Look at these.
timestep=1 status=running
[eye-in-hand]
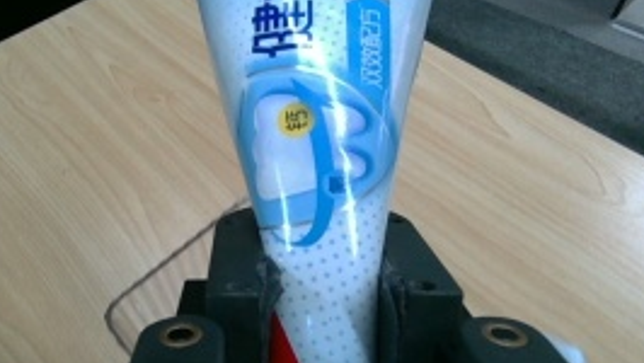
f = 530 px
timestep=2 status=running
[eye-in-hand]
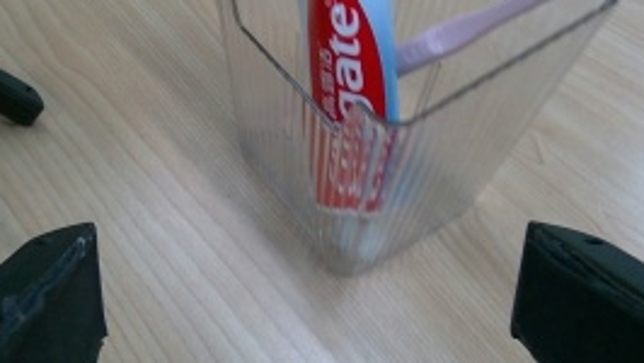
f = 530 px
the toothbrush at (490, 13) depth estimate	19.9 cm.
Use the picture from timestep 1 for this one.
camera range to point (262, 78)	7.9 cm.
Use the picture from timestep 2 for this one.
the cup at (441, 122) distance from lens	16.3 cm.
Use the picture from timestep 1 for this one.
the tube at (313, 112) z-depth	7.9 cm.
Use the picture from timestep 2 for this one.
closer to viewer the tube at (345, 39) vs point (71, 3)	The tube at (345, 39).
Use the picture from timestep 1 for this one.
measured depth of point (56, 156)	36.9 cm.
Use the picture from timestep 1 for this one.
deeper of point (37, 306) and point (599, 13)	Point (599, 13).
